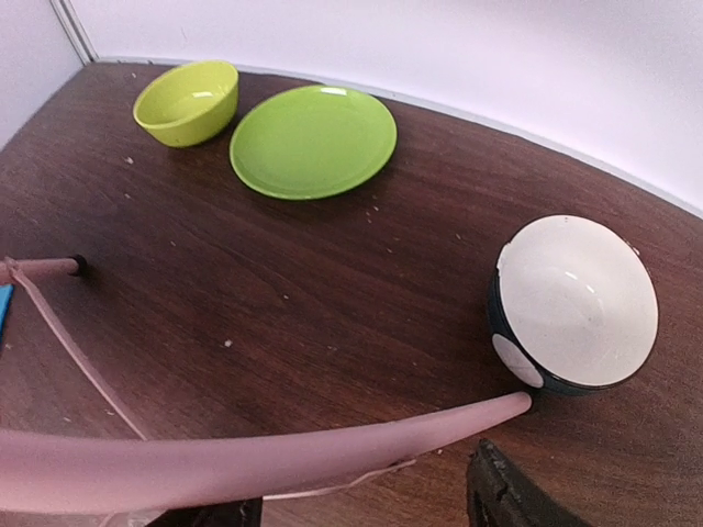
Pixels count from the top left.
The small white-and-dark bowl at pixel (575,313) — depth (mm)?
219
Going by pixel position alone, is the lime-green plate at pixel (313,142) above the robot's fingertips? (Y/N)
Y
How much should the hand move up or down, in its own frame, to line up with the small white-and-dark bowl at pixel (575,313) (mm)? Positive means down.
+33
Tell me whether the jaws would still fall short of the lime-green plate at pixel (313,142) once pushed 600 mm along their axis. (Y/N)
N
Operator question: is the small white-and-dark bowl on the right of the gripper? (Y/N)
Y
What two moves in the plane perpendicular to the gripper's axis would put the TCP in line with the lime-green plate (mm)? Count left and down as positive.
+43, -54
